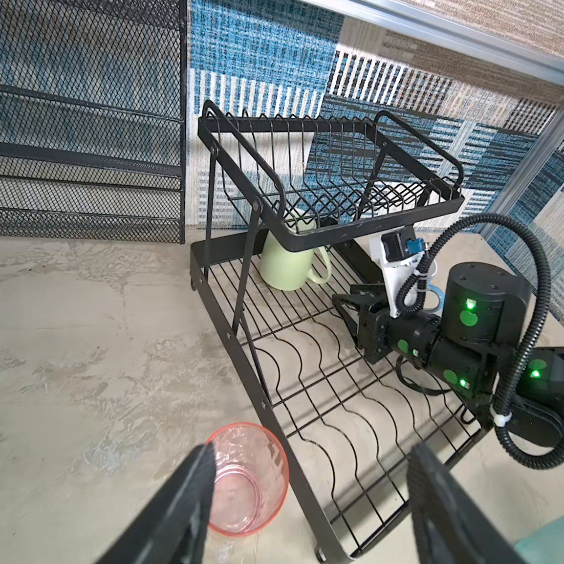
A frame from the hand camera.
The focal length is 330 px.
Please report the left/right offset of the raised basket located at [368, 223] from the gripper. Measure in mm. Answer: It's 52mm to the right.
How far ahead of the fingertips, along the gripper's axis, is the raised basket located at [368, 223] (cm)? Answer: 23.5cm or so.
